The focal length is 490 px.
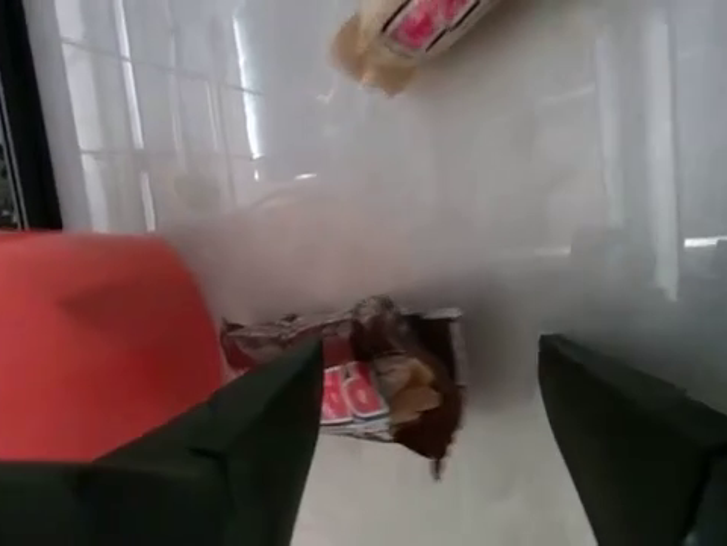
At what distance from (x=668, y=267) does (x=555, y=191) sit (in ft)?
0.103

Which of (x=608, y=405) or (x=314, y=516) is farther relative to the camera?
(x=314, y=516)

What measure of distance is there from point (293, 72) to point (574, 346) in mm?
133

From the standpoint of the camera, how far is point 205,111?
8.38 inches

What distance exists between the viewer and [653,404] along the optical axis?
6.9 centimetres

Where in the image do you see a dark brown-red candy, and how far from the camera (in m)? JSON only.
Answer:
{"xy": [390, 378], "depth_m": 0.122}

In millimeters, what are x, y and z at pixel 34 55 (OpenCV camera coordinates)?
(-193, -127, 299)

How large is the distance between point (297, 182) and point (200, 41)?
0.263 ft

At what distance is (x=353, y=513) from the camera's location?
0.624 feet

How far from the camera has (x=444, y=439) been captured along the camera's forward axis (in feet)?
0.408

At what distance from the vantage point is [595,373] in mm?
82

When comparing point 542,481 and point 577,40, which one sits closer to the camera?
point 577,40

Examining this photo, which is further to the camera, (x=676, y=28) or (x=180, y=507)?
(x=676, y=28)

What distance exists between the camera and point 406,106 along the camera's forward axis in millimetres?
145

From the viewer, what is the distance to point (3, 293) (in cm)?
15.2

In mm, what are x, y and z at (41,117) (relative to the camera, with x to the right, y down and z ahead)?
(-193, -93, 305)

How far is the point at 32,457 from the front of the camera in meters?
0.147

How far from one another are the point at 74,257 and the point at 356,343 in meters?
0.113
